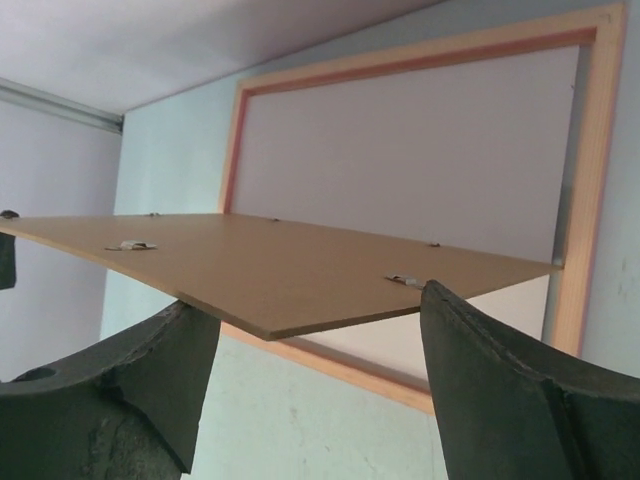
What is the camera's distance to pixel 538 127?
351mm

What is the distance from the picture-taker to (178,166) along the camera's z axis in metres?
0.689

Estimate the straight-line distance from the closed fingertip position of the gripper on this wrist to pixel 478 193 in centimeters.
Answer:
27.3

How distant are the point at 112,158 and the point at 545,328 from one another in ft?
2.781

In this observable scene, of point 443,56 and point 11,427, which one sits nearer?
point 11,427

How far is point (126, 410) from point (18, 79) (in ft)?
2.642

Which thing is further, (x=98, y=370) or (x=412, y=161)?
(x=412, y=161)

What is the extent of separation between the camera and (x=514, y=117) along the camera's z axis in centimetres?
36.4

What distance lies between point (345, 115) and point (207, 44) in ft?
0.683

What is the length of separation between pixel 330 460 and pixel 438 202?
286 millimetres

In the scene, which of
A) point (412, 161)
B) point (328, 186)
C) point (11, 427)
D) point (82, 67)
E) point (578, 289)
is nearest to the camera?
point (11, 427)

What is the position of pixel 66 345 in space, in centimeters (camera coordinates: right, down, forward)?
(-49.2, 20.4, 83.2)

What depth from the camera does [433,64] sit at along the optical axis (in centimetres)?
41.5

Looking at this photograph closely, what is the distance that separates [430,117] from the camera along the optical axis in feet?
1.359

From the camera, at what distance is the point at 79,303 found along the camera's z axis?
2.787ft

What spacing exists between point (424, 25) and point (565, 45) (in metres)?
0.142

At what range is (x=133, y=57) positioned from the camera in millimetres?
584

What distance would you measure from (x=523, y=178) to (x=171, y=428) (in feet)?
1.109

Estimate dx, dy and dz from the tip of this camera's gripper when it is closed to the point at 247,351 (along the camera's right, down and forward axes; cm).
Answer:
(-9.0, 12.4, 39.4)

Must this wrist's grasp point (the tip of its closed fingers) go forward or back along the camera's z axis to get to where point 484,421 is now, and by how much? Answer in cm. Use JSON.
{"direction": "back", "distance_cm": 6.1}

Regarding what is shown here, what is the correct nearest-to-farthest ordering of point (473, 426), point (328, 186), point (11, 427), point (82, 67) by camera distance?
point (11, 427), point (473, 426), point (328, 186), point (82, 67)

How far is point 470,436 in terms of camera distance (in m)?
0.097

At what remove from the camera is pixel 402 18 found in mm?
451

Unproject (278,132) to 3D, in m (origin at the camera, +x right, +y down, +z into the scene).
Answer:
(-0.053, -0.137, 0.548)

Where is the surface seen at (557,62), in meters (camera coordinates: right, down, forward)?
(0.192, -0.144, 0.345)

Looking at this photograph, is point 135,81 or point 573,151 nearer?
point 573,151

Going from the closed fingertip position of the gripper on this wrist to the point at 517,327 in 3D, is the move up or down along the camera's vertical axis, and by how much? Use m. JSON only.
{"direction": "down", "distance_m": 0.053}
